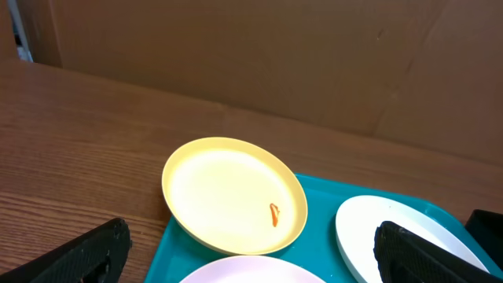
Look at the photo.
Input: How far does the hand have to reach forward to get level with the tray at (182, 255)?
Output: Looks like 11.0 cm.
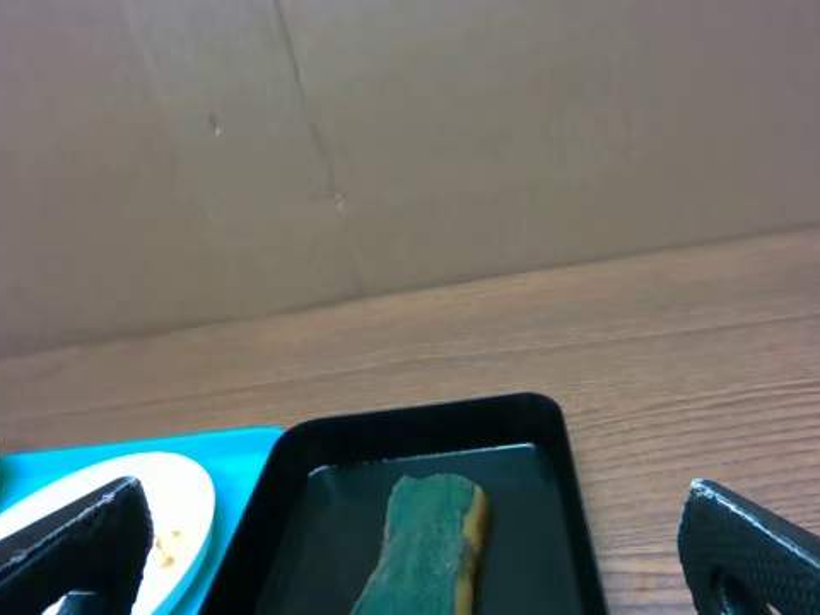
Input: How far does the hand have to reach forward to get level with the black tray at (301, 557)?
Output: Looks like 15.8 cm.
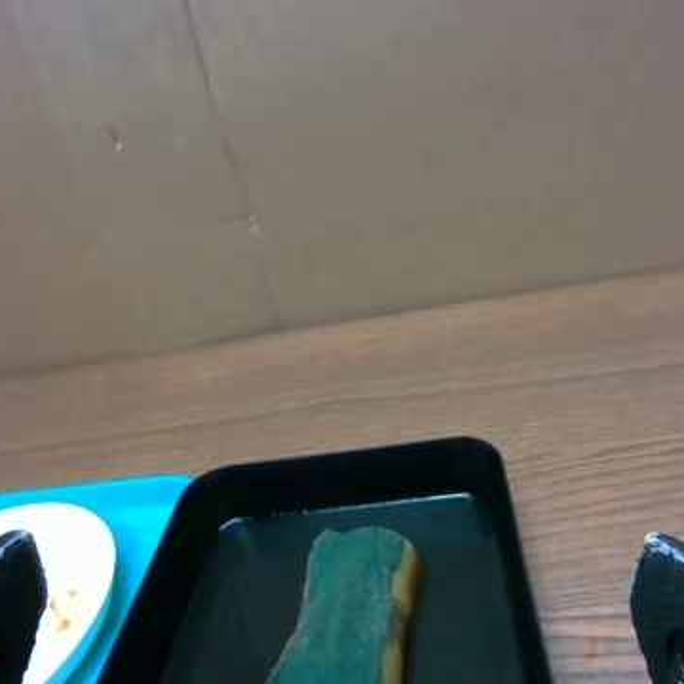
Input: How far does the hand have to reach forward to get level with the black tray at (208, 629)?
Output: Looks like 15.3 cm.
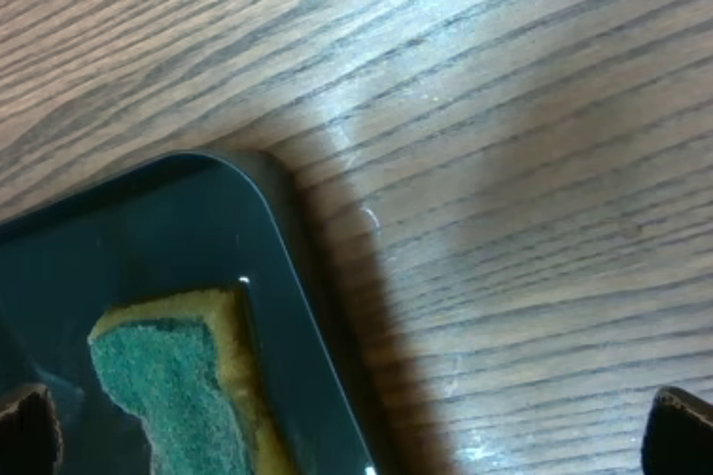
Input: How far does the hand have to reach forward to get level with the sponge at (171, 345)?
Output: Looks like 9.4 cm.
